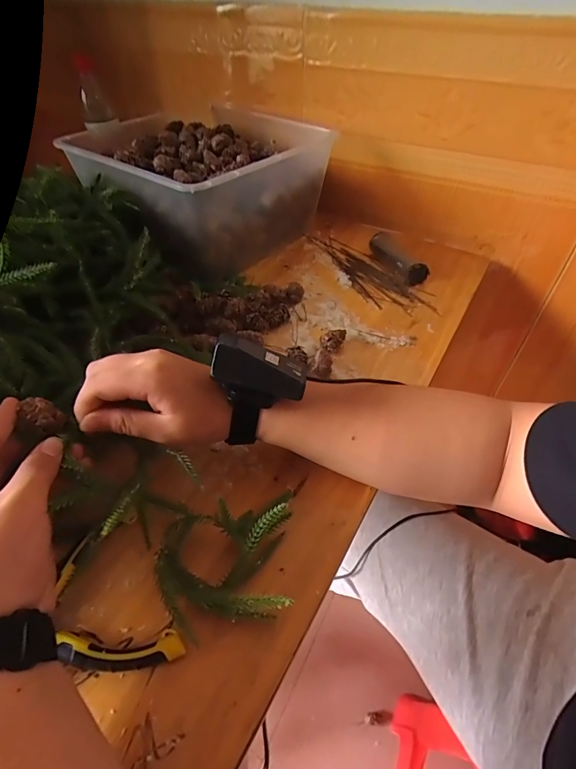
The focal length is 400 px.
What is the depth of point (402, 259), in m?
0.575
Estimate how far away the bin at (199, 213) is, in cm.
62.8
